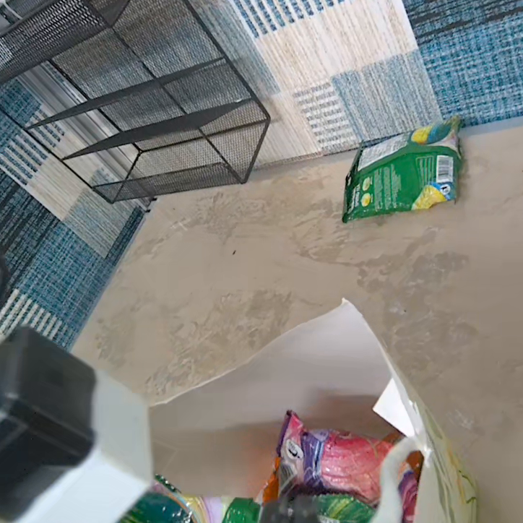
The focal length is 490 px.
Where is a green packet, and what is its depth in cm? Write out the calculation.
Pixel: (402, 177)
Opposite edges: (345, 192), (460, 156)
Apparent span = sqrt((460 - 345)^2 + (192 - 156)^2) = 121 px
True span: about 14.6 cm
Depth = focal length * true span / apparent span = 490 * 14.6 / 121 = 59.1 cm
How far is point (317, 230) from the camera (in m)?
0.668
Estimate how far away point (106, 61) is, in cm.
77.6
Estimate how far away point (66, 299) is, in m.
0.914
